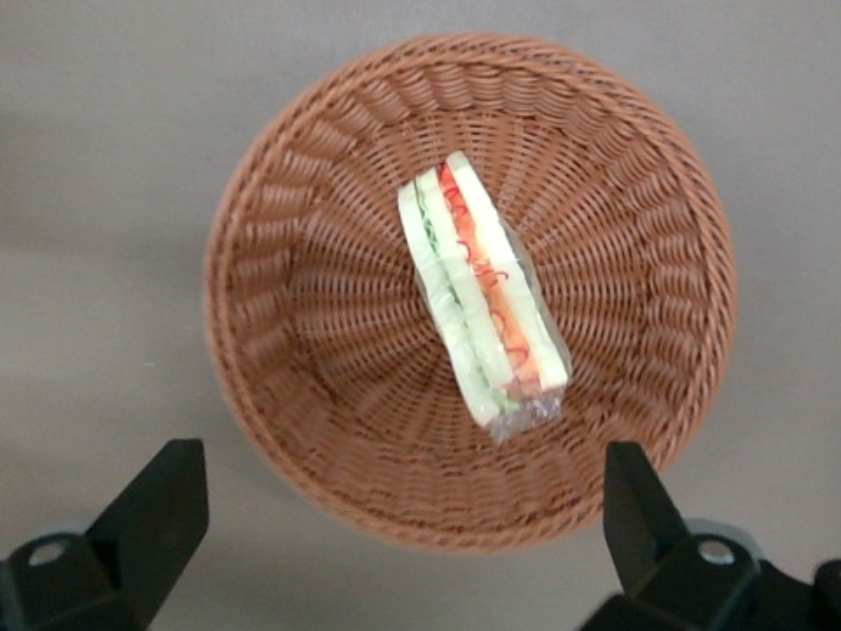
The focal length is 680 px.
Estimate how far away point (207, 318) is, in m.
0.372
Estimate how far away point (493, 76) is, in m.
0.371
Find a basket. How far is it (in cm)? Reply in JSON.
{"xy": [338, 378], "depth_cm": 42.1}
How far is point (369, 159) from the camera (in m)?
0.402
